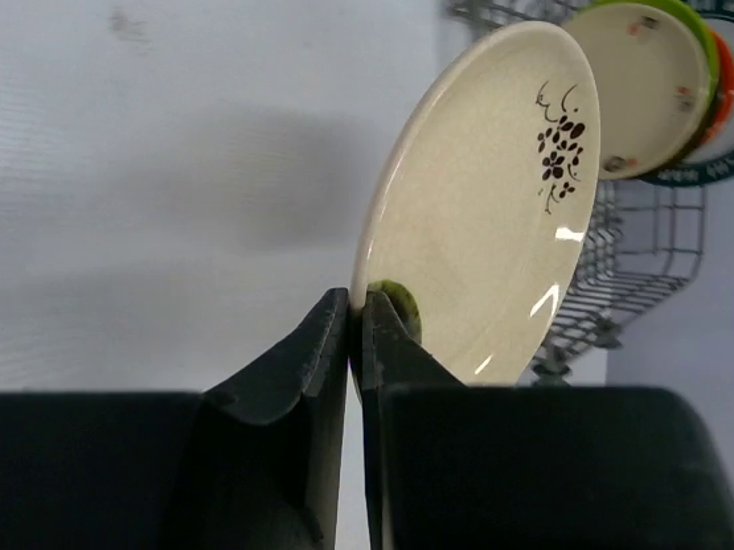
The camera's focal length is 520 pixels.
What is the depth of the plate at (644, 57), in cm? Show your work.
Real size ~ 14.0 cm
Edges: (626, 3), (663, 162)
Apparent size = sqrt((663 - 626)**2 + (162 - 3)**2) = 163 px
Depth = focal length * real size / apparent size = 520 * 14.0 / 163 = 44.7 cm
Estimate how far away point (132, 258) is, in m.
0.252
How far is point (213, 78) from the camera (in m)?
0.272
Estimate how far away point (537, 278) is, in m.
0.232
